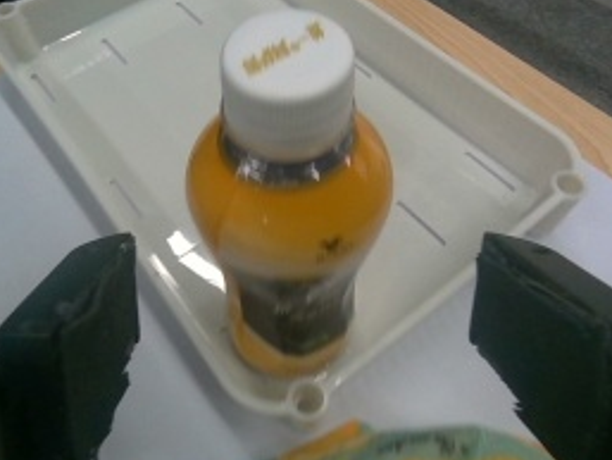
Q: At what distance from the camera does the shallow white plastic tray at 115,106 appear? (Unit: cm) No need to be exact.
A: Around 33 cm.
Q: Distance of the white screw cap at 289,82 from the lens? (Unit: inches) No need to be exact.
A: The camera is 4 in from the white screw cap at 289,82.
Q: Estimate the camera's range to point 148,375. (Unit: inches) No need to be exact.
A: It's about 10 in away.
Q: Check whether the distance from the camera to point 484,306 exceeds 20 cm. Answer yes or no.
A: No.
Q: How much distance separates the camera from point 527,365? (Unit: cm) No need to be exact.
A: 8 cm from the camera.
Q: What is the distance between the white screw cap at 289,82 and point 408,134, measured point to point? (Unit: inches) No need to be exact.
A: My estimate is 9 in.
